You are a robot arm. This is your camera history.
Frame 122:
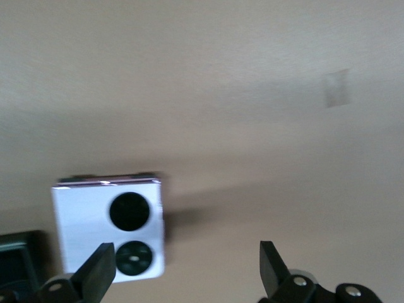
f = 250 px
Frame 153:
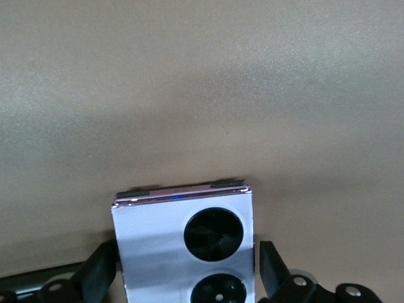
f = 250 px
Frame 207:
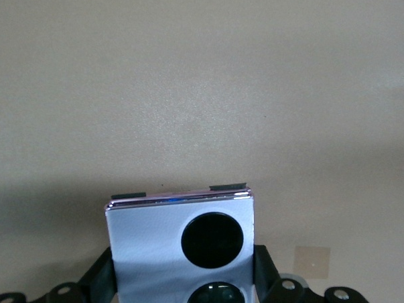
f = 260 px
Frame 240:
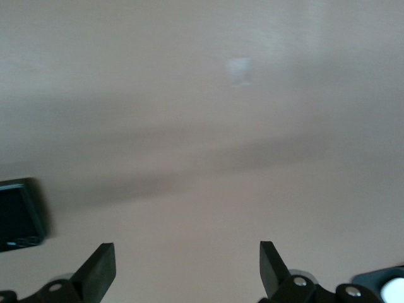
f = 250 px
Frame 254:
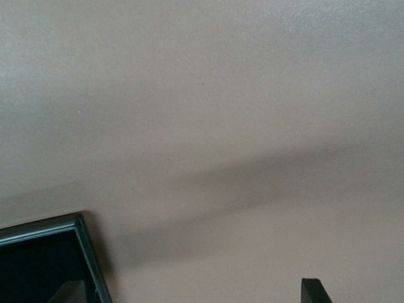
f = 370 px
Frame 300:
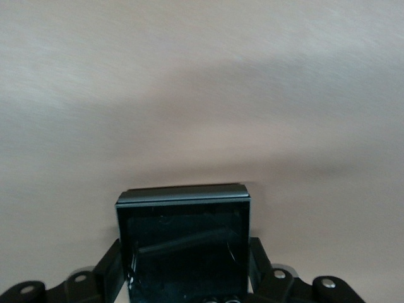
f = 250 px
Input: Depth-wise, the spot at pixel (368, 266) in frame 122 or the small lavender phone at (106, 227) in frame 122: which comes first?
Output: The small lavender phone at (106, 227) in frame 122.
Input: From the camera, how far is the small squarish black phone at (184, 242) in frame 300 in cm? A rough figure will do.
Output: 13 centimetres.
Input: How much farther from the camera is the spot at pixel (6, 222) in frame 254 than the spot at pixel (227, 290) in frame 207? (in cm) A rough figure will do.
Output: 10 centimetres.
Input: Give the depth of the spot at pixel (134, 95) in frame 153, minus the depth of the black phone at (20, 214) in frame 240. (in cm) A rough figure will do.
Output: -15 centimetres.
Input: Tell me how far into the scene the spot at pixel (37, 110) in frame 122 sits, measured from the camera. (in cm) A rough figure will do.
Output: 17 centimetres.
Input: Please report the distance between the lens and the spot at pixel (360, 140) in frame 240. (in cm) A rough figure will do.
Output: 33 centimetres.
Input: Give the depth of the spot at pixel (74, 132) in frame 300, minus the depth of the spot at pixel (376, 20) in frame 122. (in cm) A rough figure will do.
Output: -7 centimetres.
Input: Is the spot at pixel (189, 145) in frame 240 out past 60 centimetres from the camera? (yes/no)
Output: No.
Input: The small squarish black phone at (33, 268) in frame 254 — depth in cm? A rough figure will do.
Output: 23 centimetres.
